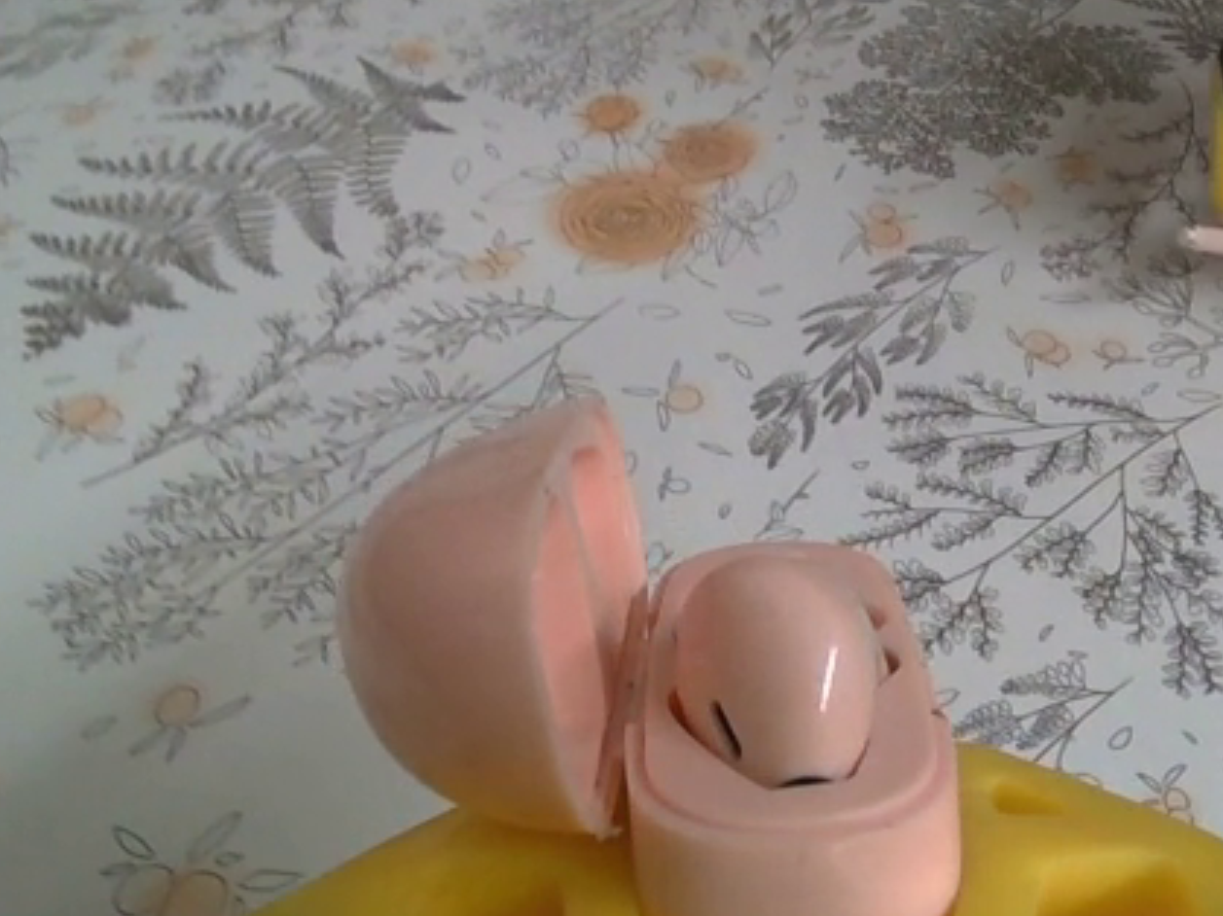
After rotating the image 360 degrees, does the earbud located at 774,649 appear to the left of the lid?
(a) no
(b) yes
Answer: a
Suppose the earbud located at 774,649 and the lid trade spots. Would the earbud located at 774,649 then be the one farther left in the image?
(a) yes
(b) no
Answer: a
